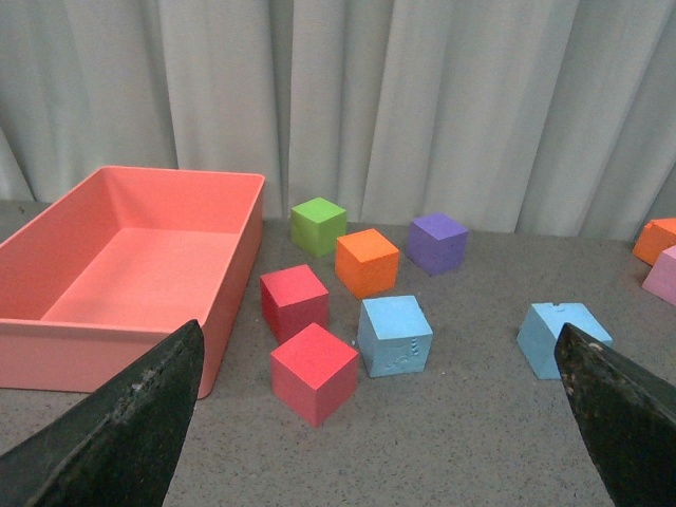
Distance from the end of the fingers to the blue block at (395, 332), please. Measure in inches. Just the number. 12.8
